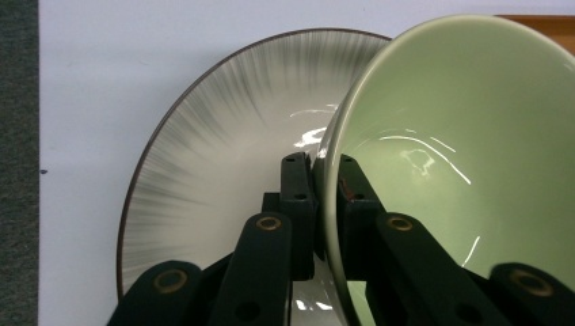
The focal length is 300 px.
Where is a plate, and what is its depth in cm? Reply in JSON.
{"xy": [250, 116], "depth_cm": 13.6}
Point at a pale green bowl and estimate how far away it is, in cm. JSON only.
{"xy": [452, 125], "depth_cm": 13.9}
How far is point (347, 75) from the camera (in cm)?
14.6
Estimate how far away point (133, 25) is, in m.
0.14
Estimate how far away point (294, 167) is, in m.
0.10
